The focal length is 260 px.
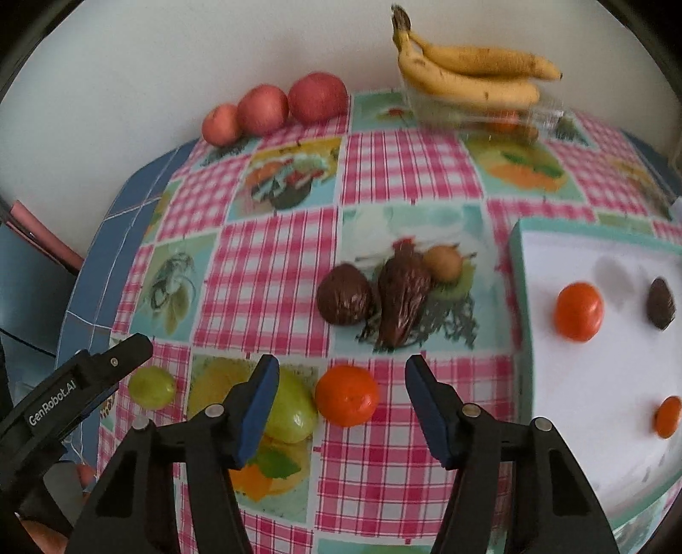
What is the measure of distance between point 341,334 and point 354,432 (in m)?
0.07

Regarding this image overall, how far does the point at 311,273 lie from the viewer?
0.654 feet

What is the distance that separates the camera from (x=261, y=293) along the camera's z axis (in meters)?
0.20

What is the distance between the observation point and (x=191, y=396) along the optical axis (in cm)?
18.1

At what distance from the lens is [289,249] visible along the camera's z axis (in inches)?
8.40

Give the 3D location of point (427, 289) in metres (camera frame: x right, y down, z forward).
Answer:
(0.053, -0.002, 0.153)

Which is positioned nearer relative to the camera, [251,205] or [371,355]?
[371,355]

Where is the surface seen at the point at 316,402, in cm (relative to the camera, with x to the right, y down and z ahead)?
(-1.3, 6.2, 13.9)

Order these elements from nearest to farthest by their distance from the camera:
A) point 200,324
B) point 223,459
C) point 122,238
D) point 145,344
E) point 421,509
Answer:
point 223,459
point 421,509
point 145,344
point 200,324
point 122,238

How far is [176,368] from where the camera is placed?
19.5 centimetres

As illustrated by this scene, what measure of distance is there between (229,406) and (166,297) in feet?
0.73

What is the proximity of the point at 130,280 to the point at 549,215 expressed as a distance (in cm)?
47.1

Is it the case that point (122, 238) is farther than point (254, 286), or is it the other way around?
point (122, 238)

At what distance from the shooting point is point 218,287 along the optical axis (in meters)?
0.22

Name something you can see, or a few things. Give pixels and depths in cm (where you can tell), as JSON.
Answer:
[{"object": "white wall", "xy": [170, 50]}, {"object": "bananas", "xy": [473, 72]}, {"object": "checked table", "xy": [418, 179], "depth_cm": 20.7}, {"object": "white tray", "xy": [605, 383]}, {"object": "clear container", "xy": [489, 114]}, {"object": "green fruit", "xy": [292, 408], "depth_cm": 13.2}]

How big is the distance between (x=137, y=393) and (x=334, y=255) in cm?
20.3

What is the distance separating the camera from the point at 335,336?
0.577 ft

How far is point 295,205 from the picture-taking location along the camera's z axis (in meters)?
0.23
